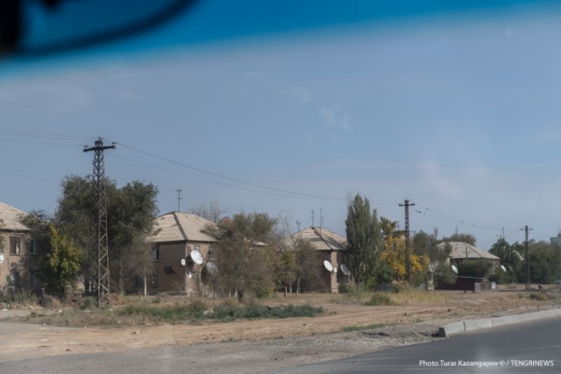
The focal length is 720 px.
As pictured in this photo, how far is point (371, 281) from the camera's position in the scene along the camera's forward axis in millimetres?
77188

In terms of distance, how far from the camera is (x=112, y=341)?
2250 cm

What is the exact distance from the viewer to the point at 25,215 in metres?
56.2

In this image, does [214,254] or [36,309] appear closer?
[36,309]

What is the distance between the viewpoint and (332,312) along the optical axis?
1523 inches

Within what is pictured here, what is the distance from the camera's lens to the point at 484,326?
2481 cm

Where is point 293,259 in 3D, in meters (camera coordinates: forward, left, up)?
(63.38, -1.12, -6.41)

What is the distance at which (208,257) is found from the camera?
207 ft

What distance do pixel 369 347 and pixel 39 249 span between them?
40.2 m

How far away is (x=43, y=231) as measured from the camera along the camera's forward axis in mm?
54562

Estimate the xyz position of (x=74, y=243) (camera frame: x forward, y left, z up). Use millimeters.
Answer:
(53344, 15244, -4226)

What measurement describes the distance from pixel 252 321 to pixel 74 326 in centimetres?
796

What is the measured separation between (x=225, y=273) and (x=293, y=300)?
766 cm

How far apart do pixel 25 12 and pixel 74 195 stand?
4997cm

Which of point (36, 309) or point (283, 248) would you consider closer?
point (36, 309)

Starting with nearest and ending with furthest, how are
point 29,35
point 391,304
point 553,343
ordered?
point 29,35 < point 553,343 < point 391,304

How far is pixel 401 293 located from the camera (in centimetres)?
5331

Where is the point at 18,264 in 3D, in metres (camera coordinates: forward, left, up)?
(52.41, 19.06, -5.68)

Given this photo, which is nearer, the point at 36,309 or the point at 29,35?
the point at 29,35

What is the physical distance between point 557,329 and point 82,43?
2162 centimetres

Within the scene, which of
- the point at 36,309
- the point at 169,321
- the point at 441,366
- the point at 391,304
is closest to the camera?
the point at 441,366

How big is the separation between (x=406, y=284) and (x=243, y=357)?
53.8m

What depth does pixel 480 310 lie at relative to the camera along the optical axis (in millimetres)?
39125
